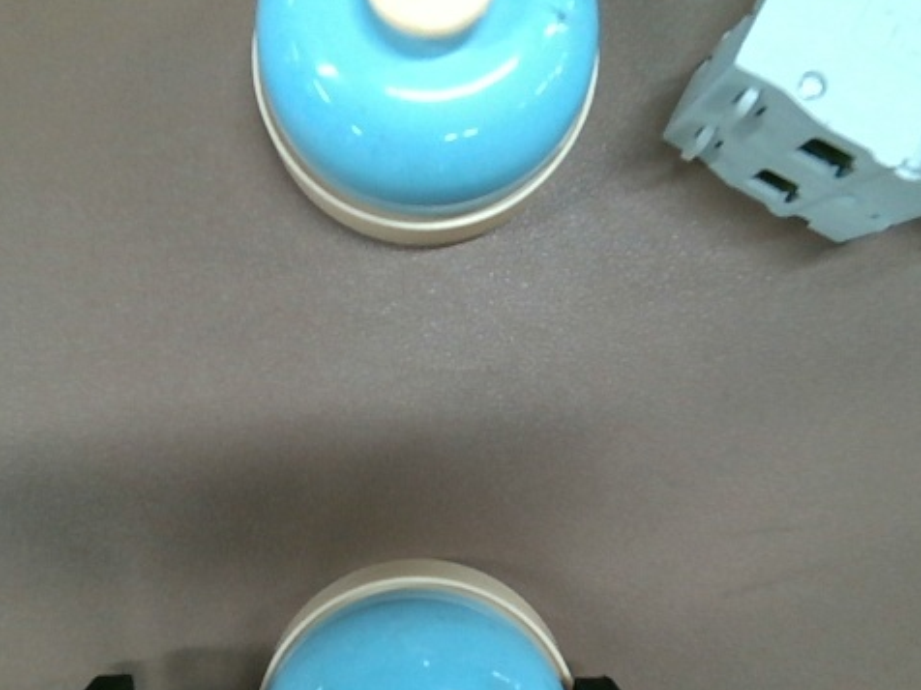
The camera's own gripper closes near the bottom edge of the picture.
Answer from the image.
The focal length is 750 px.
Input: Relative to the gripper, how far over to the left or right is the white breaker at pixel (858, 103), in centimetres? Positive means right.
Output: 7.9
